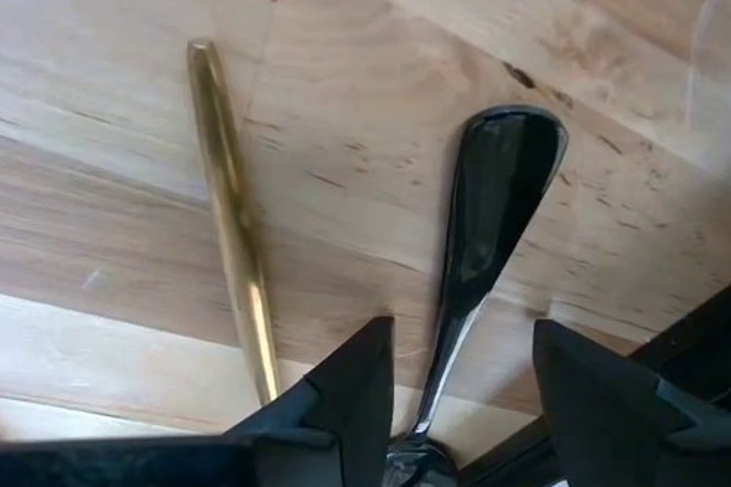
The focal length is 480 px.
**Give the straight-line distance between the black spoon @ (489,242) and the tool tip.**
28 millimeters.

